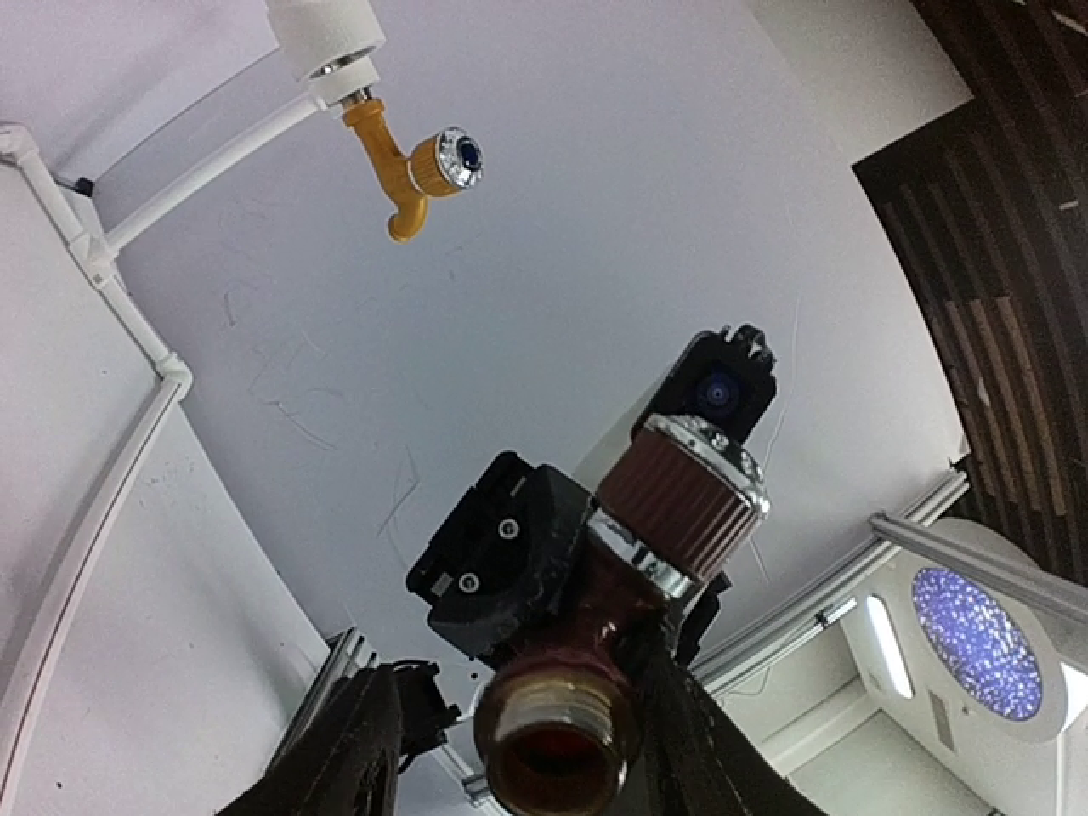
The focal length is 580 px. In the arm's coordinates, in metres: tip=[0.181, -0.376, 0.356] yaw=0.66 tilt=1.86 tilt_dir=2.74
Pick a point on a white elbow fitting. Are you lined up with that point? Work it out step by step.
White elbow fitting: at (330, 38)
Where the gripper would land if lowered vertically: (531, 690)
Error right in the picture ≈ -0.198 m
Error up in the picture ≈ 0.051 m
Picture right, in the arm's axes = (cos(yaw), sin(yaw)) = (cos(0.66), sin(0.66)) = (0.790, 0.613)
Picture up, in the arm's axes = (-sin(yaw), cos(yaw)) = (-0.613, 0.790)
Move = error right · picture right + error up · picture up = -0.198 · (0.790, 0.613) + 0.051 · (-0.613, 0.790) = (-0.188, -0.081) m
New position = tip + move = (0.181, -0.376) + (-0.188, -0.081) = (-0.007, -0.457) m
Length of the move = √((-0.188)² + (-0.081)²) = 0.205 m
Lined up (within 0.02 m)? 0.205 ≥ 0.02, so no
